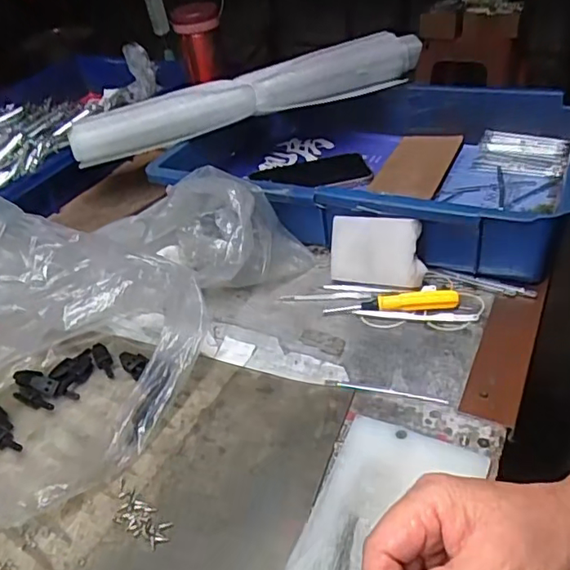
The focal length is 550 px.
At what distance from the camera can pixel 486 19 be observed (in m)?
1.35

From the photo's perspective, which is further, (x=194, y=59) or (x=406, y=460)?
(x=194, y=59)

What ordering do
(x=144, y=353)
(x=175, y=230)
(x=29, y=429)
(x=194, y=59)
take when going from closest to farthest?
(x=29, y=429) → (x=144, y=353) → (x=175, y=230) → (x=194, y=59)

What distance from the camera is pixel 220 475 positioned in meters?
0.38

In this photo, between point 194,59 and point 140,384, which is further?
point 194,59

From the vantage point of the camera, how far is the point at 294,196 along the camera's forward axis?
1.725 ft

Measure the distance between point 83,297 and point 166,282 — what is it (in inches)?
2.60

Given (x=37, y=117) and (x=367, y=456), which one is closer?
(x=367, y=456)

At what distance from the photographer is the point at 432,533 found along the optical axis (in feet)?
0.82

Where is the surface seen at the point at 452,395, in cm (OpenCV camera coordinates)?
(12.4, 8.2, 41.2)

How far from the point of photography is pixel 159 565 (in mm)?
341

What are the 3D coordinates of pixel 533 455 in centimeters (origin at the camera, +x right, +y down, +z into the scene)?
(47.8, 32.7, 107.3)

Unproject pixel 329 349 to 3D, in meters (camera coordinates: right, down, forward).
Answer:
(0.037, 0.054, 0.467)

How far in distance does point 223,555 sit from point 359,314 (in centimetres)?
22.8

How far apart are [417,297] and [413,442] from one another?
14.3 centimetres

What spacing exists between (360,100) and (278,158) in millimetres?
132

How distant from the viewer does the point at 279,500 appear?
0.36 metres

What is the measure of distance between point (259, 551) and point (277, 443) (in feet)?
0.26

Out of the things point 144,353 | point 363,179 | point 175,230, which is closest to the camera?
point 144,353

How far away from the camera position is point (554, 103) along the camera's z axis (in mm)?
618

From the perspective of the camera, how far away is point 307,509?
353 mm

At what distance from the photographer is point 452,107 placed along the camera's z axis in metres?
0.67

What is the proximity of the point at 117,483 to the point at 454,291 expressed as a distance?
323mm
